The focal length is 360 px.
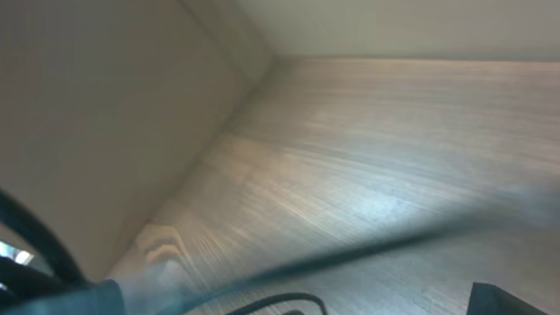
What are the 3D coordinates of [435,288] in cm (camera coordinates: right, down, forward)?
(18.8, 15.8, 41.9)

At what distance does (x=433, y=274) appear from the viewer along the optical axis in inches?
16.96

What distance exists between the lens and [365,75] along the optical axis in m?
0.761

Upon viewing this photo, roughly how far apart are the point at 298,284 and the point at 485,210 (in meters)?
0.286

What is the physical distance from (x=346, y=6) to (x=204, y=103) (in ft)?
1.479

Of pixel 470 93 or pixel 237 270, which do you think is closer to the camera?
pixel 470 93

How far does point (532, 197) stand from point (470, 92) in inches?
8.39

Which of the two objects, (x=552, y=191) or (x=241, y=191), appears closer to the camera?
(x=552, y=191)

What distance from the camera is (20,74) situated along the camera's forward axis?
2.522 feet

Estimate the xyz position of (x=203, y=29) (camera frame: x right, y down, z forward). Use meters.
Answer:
(-0.191, -0.322, 0.932)

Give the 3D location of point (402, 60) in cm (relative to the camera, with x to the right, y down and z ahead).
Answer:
(24.4, -19.2, 71.2)

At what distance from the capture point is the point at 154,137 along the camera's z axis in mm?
928

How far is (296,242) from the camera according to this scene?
23.72 inches

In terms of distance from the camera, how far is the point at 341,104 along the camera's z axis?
75.0 centimetres

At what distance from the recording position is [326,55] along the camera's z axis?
0.896 m

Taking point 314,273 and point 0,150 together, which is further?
point 0,150

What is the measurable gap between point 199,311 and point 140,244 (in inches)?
13.72

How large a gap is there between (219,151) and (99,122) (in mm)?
283

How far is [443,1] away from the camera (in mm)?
557

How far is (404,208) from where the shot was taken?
0.511m

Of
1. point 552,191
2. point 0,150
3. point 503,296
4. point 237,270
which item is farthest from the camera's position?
point 0,150

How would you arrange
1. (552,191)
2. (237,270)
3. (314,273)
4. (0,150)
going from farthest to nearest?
(0,150) → (237,270) → (314,273) → (552,191)

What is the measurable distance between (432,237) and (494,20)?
1.115ft
